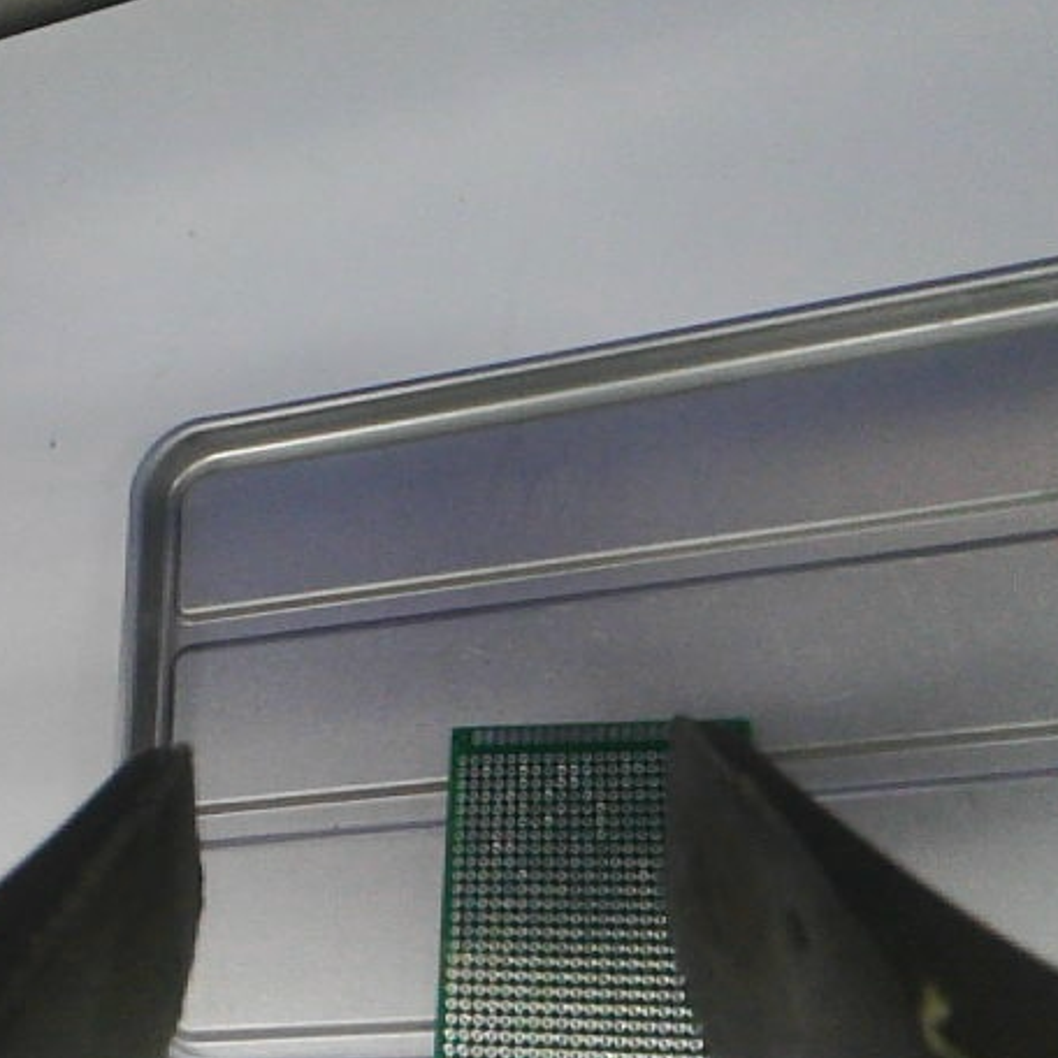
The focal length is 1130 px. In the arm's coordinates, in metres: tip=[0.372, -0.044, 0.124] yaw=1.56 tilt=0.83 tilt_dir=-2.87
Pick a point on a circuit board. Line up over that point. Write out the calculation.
Circuit board: at (574, 910)
Where the gripper would land: (601, 913)
Offset right in the picture ≈ -0.005 m
Offset up in the picture ≈ 0.001 m
Picture right, in the arm's axes = (cos(yaw), sin(yaw)) = (cos(1.56), sin(1.56)) = (0.011, 1.000)
Picture up, in the arm's axes = (-sin(yaw), cos(yaw)) = (-1.000, 0.011)
Move = offset right × picture right + offset up × picture up = -0.005 × (0.011, 1.000) + 0.001 × (-1.000, 0.011) = (-0.001, -0.005) m
New position = tip + move = (0.372, -0.044) + (-0.001, -0.005) = (0.371, -0.049) m
Distance to move = √((-0.001)² + (-0.005)²) = 0.005 m
Lined up to begin with (within 0.02 m)? 0.005 < 0.02, so yes
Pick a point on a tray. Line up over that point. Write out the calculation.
Tray: at (370, 479)
Where the gripper would land: (601, 913)
Offset right in the picture ≈ -0.044 m
Offset up in the picture ≈ 0.097 m
Picture right, in the arm's axes = (cos(yaw), sin(yaw)) = (cos(1.56), sin(1.56)) = (0.011, 1.000)
Picture up, in the arm's axes = (-sin(yaw), cos(yaw)) = (-1.000, 0.011)
Move = offset right × picture right + offset up × picture up = -0.044 × (0.011, 1.000) + 0.097 × (-1.000, 0.011) = (-0.097, -0.043) m
New position = tip + move = (0.372, -0.044) + (-0.097, -0.043) = (0.275, -0.087) m
Distance to move = √((-0.097)² + (-0.043)²) = 0.106 m
Lined up to begin with (within 0.02 m)? 0.106 ≥ 0.02, so no
